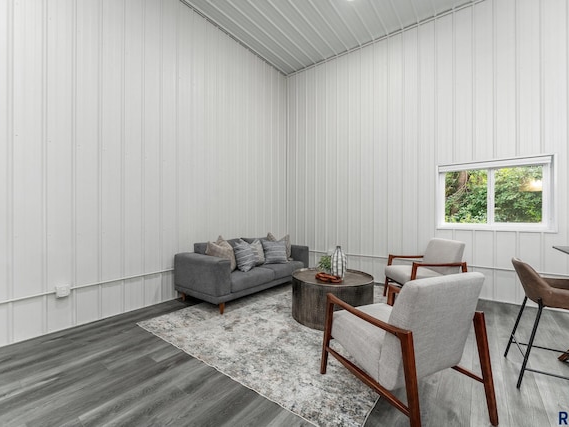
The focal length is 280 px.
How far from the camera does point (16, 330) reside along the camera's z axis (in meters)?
2.55

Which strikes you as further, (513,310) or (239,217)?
(239,217)

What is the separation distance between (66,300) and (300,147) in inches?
175

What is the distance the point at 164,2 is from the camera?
3694 mm

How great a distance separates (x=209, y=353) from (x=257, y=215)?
3035mm

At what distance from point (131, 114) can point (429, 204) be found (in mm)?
4274

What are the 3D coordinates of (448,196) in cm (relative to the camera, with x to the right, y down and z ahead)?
(248, -26, 422)

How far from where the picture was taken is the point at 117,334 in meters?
2.74

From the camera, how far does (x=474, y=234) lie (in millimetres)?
3931

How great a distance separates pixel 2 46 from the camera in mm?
2459

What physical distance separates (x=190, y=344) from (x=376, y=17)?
506cm

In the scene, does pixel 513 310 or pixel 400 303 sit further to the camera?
pixel 513 310

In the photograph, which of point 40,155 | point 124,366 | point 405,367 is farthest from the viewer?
point 40,155

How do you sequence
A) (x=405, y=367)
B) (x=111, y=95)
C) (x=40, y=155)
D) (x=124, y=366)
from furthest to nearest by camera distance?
(x=111, y=95), (x=40, y=155), (x=124, y=366), (x=405, y=367)

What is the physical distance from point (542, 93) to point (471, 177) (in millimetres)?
1233

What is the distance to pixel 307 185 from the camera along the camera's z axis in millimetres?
5592

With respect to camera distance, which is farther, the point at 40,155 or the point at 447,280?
the point at 40,155

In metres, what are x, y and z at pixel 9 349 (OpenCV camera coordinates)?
(-2.40, 1.19, 2.42)

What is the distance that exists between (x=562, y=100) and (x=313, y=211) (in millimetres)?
3745

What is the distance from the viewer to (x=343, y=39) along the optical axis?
4782 mm

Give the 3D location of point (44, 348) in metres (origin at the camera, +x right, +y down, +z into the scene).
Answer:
(-2.12, 1.19, 2.45)

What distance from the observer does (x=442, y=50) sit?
4.16 metres

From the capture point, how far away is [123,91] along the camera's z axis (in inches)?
130
